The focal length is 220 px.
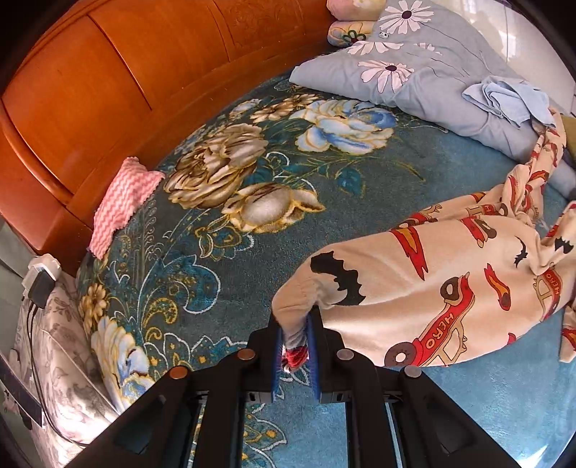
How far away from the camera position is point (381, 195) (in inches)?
9.42

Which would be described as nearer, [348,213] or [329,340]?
[329,340]

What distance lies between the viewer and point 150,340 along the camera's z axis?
20.8cm

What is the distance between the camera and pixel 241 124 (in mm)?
403

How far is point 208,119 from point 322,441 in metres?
0.657

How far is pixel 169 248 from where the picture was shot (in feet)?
0.898

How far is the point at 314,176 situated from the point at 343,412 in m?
0.269

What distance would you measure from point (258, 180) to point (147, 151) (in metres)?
0.336

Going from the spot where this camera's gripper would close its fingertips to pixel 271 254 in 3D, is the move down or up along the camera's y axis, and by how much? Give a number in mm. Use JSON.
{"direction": "up", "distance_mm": 33}

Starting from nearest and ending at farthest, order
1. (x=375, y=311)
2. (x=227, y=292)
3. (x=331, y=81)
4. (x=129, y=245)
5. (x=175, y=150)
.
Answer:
(x=375, y=311)
(x=227, y=292)
(x=129, y=245)
(x=331, y=81)
(x=175, y=150)

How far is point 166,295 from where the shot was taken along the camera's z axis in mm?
235

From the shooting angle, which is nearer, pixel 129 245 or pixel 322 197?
pixel 322 197

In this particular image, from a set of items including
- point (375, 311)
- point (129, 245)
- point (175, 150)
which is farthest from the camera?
point (175, 150)

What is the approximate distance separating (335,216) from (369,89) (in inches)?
11.35

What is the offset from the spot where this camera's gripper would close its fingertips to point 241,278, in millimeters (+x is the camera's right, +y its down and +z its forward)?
(-53, -8, 98)

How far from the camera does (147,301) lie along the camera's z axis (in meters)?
0.236

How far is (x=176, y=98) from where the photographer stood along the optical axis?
14.98 inches

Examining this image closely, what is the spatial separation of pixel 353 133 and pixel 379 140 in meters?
0.046

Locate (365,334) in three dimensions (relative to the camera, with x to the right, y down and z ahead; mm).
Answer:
(44, 49, 121)

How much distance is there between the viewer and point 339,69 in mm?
318

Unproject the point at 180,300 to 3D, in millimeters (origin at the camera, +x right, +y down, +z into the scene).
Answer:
(-129, 55, 229)

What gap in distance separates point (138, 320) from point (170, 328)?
0.197ft

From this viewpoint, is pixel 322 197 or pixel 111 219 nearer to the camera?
pixel 322 197

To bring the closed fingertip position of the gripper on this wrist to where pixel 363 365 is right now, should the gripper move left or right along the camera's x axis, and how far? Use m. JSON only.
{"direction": "right", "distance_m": 0.026}

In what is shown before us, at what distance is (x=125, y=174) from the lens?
1.099 ft

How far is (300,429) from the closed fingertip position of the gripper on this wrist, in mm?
111

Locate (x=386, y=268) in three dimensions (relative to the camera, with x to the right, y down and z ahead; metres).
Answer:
(0.055, 0.009, 0.120)
